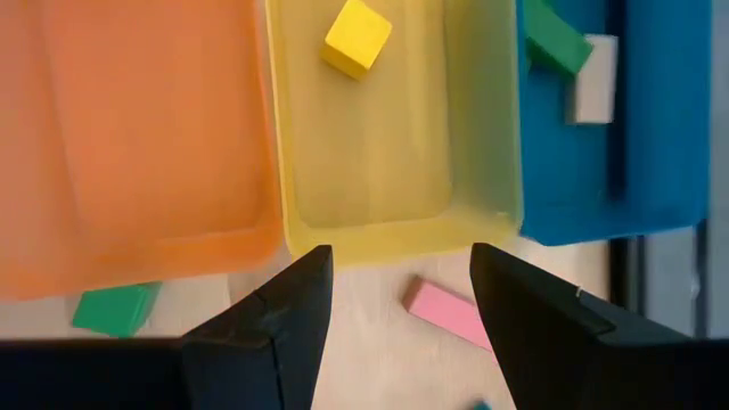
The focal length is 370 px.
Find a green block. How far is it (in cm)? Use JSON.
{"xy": [115, 308], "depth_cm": 19.7}
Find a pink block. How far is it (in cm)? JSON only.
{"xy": [447, 309], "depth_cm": 25.6}
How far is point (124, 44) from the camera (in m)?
0.212
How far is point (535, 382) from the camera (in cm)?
7.4
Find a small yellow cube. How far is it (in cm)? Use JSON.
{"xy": [360, 30], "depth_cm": 20.7}
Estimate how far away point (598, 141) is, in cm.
28.2
